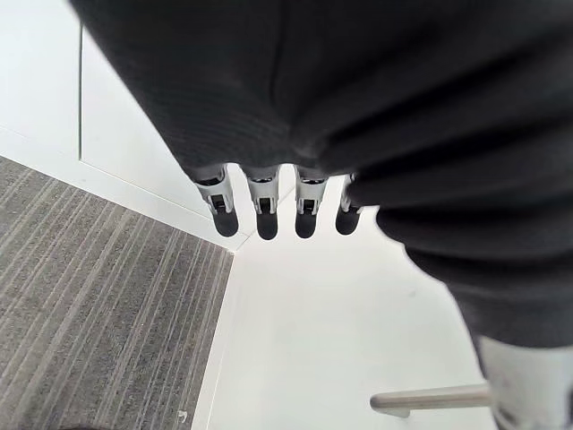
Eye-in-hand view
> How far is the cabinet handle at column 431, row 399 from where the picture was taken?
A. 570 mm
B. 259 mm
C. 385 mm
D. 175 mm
D. 175 mm
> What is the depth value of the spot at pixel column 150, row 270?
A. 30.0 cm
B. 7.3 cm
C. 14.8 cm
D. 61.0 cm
D. 61.0 cm
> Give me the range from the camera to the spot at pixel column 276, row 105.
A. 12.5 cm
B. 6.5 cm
B. 6.5 cm
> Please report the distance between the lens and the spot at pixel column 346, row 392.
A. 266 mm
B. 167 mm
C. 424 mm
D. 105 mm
A. 266 mm
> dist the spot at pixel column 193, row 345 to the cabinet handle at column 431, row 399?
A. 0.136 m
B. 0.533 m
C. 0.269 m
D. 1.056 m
B. 0.533 m
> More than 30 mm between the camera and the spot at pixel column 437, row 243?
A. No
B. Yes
B. Yes
